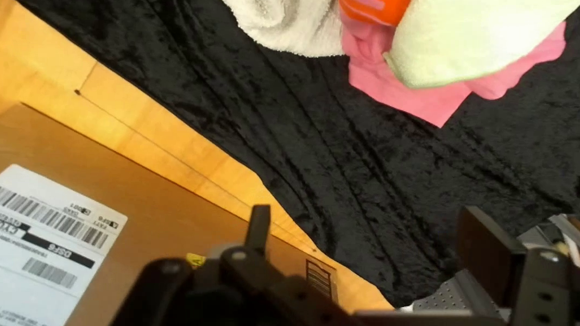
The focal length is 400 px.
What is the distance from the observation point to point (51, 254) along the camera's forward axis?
0.29 m

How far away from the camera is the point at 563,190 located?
41.3cm

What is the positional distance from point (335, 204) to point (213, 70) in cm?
18.9

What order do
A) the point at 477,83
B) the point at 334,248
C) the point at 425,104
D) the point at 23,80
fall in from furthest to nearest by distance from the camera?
the point at 334,248
the point at 23,80
the point at 425,104
the point at 477,83

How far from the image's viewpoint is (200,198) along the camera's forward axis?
441 millimetres

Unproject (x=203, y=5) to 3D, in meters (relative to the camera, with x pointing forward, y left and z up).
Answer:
(0.331, 0.071, 0.130)

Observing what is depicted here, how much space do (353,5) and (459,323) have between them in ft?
0.74

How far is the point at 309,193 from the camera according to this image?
424mm

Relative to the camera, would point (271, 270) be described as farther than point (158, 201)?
No

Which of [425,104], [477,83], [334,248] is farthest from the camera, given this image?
[334,248]

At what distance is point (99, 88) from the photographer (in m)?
0.38

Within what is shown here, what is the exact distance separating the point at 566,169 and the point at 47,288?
471mm

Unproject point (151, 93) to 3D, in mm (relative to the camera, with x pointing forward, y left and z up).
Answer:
(378, 131, 66)

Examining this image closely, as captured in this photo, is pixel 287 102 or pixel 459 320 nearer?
pixel 459 320

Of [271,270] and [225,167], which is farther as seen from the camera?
[225,167]

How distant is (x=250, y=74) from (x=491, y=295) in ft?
0.91

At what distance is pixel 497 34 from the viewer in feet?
0.76

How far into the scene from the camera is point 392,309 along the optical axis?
0.52 m

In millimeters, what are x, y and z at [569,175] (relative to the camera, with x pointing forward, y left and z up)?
(405, -285, -13)

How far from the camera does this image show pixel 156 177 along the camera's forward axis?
42.3cm

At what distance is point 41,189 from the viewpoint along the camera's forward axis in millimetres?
329

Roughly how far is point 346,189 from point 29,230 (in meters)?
0.28

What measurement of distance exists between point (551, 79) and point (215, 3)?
301 millimetres
